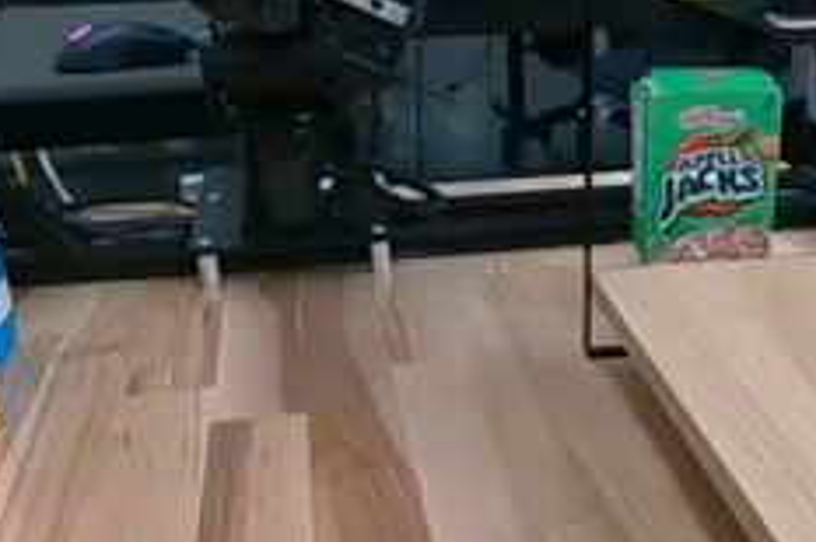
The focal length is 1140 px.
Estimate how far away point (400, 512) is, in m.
0.454
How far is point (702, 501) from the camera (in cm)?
45.4
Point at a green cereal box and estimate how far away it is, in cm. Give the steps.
Location: (705, 110)
Edges: (635, 166), (775, 166)
Apparent size = 775 - 635 = 140 px
True size ≈ 7.7 cm
Distance = focal length × true size / apparent size = 1140 × 7.7 / 140 = 62.7 cm
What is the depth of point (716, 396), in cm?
43.5
